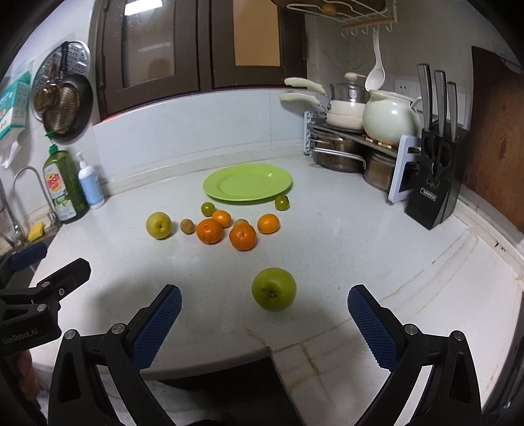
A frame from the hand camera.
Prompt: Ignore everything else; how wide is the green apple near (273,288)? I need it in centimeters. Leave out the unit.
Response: 5.0

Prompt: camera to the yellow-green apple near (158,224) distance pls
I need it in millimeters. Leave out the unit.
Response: 321

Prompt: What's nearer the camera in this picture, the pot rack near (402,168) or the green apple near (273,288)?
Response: green apple

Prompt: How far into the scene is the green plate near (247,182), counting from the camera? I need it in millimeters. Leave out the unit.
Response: 512

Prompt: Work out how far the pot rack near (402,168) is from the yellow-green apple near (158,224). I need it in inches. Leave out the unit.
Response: 19.9

